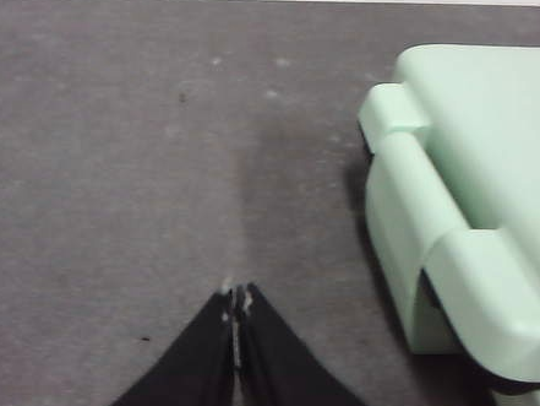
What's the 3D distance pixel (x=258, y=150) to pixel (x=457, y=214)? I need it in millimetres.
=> 190
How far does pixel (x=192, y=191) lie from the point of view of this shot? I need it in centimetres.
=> 34.7
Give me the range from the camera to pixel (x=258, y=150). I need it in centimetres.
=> 39.1
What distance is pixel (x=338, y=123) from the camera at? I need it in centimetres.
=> 43.0
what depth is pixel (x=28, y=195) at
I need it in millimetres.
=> 330
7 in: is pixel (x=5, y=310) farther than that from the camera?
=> yes
